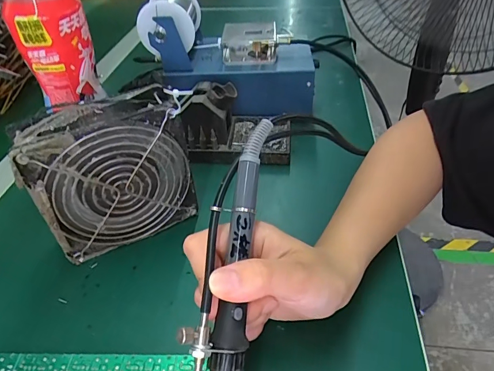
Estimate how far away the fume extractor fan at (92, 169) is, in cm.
30.9
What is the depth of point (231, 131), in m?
0.382
